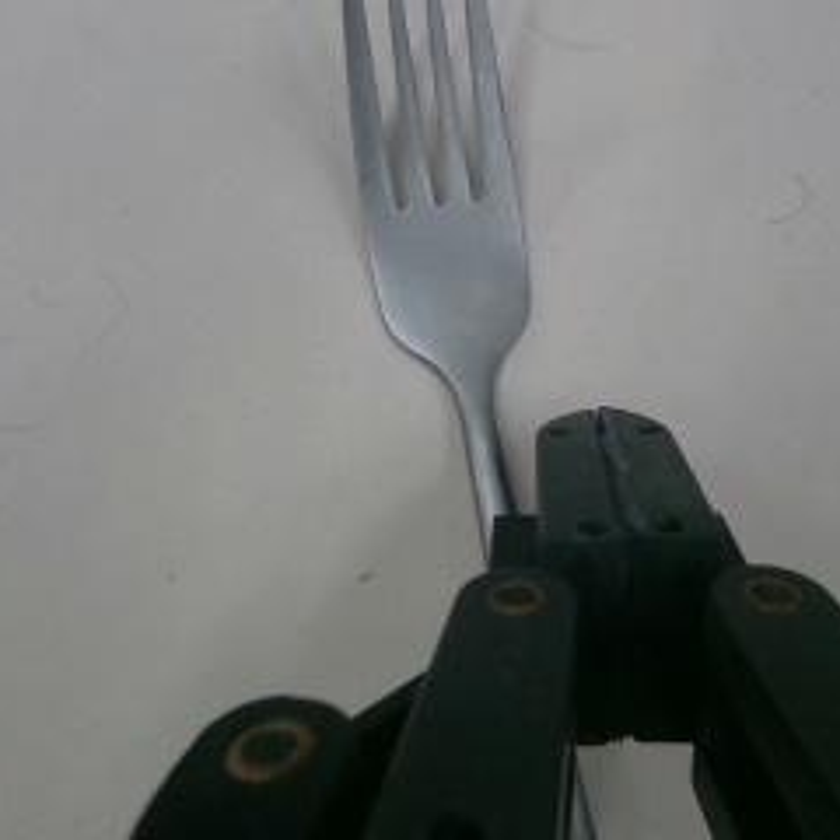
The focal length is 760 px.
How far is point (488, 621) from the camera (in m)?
0.066
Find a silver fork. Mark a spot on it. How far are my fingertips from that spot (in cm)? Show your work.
Where the fingertips would meet: at (600, 471), depth: about 11.4 cm
Silver fork: at (446, 236), depth: about 12.1 cm
Forward = object depth - fingertip depth = 12.1 - 11.4 = 0.7 cm
Right of the fingertips: about -2.4 cm
Down from the fingertips: about -3.7 cm
Distance = sqrt(forward^2 + right^2 + down^2) = sqrt(0.7^2 + (-2.4)^2 + (-3.7)^2) = 4.5 cm
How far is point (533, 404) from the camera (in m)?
0.117
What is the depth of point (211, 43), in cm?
12.4
